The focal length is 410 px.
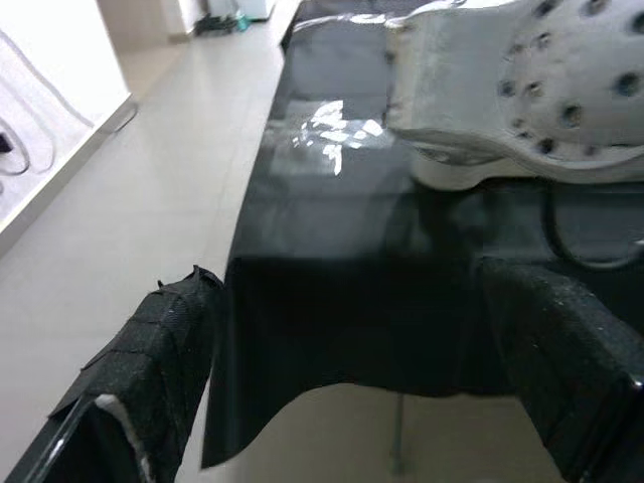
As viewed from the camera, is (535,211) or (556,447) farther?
(535,211)

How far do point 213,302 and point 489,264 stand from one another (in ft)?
0.22

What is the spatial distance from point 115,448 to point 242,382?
0.21m

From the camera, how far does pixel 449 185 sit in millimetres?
288

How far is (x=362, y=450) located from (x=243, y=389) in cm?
63.2

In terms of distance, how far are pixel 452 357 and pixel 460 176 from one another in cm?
12.2

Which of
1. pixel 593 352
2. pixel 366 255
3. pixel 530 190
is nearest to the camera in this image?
pixel 593 352

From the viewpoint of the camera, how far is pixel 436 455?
788 millimetres

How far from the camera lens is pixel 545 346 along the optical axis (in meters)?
0.07

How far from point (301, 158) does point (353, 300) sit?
5.57 inches

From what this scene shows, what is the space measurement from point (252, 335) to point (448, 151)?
172 mm

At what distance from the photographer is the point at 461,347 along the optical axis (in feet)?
0.86

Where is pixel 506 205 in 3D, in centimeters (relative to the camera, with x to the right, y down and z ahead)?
(12.3, -2.6, 27.9)

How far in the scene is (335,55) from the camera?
0.55 meters

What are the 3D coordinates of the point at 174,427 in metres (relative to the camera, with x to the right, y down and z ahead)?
(-0.028, 0.033, 0.074)

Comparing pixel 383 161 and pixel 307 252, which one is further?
pixel 383 161

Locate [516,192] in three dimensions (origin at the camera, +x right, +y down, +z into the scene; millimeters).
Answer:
(135, -36, 289)

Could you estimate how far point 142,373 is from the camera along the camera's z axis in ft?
0.21

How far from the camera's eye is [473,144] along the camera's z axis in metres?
0.19

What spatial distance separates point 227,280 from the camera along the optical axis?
0.830 feet

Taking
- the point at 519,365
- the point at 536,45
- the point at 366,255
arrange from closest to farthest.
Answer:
the point at 519,365, the point at 536,45, the point at 366,255

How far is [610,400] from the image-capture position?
0.06 metres

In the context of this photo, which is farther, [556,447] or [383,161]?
[383,161]
